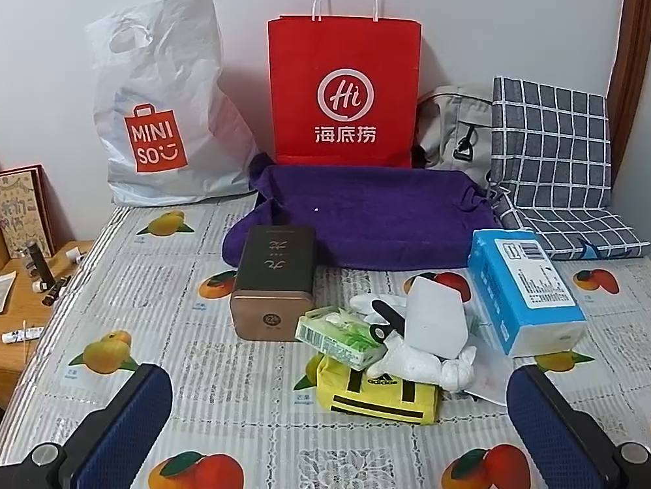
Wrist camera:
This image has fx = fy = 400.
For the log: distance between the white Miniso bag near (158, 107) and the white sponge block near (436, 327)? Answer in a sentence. That's roughly 44.3 cm.
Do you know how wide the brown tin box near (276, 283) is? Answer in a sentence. That'd be about 7.8 cm.
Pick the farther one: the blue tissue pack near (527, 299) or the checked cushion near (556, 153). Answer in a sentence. That would be the checked cushion.
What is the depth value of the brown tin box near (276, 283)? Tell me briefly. About 38.5 cm.
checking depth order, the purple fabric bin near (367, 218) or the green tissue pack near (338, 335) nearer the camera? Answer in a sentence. The green tissue pack is the nearer one.
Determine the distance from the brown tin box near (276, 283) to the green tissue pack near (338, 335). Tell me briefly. 8.4 cm or so.
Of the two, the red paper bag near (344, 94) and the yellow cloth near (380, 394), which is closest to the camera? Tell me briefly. Looks like the yellow cloth.
